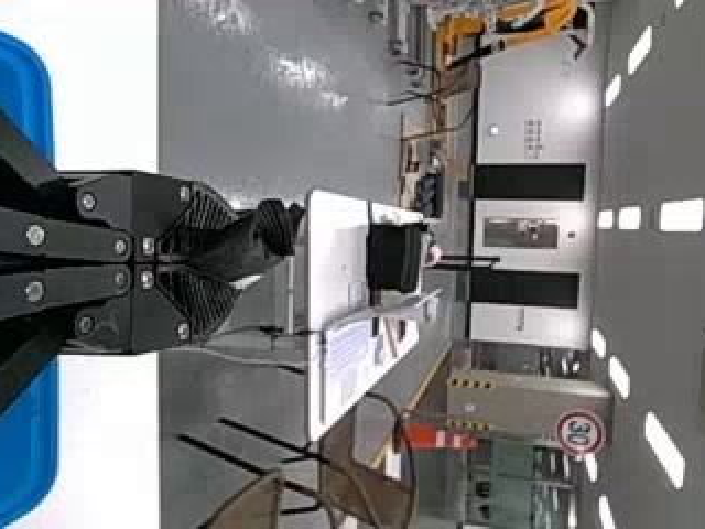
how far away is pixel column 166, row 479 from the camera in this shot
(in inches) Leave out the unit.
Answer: 69
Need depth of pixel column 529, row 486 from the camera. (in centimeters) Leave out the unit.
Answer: 963
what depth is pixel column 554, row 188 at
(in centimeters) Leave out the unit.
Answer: 918
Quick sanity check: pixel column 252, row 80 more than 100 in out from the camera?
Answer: No.
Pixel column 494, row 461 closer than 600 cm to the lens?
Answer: No.
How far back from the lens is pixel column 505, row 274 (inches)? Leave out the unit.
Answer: 380
